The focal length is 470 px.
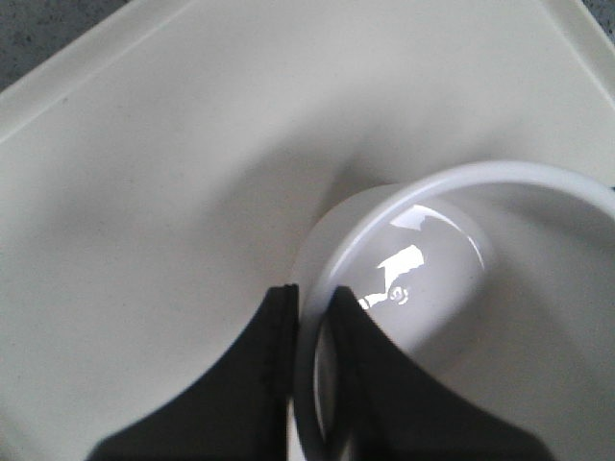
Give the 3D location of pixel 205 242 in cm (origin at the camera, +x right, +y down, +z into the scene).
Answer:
(-4.2, 1.3, 19.0)

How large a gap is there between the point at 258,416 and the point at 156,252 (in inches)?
5.24

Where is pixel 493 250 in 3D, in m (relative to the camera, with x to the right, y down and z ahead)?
(0.071, 0.016, 0.181)

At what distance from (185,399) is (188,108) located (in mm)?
143

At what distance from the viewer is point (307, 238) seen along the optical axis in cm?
19.2

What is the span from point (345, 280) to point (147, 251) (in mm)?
79

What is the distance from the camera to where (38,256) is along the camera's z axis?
0.180 metres

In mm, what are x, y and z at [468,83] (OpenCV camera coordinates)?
(72, -57, 213)

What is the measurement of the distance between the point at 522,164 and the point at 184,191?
0.128 metres

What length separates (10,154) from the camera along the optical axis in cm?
17.9

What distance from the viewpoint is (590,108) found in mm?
222

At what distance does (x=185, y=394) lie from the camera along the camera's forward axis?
7.2cm

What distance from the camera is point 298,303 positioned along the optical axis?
11.3 centimetres

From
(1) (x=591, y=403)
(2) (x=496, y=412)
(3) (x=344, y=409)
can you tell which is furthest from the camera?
(2) (x=496, y=412)

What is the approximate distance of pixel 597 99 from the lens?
0.732 ft

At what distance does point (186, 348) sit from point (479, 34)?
185 millimetres

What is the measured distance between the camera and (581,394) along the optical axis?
14.5cm

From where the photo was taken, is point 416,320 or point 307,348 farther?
point 416,320

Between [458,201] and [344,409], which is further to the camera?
[458,201]

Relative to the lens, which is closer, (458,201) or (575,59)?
(458,201)

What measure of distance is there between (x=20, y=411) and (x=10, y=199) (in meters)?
0.079

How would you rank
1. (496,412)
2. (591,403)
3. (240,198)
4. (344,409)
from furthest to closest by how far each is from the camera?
(240,198)
(496,412)
(591,403)
(344,409)

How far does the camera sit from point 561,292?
0.155 meters
